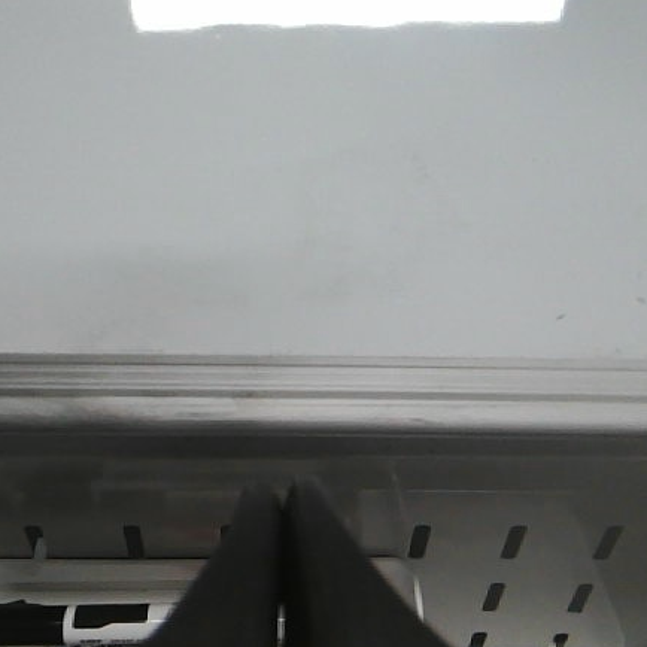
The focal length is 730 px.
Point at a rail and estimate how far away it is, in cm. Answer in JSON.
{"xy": [282, 388], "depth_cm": 19.5}
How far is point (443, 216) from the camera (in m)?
0.198
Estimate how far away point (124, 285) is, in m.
0.198
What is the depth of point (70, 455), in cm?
20.4
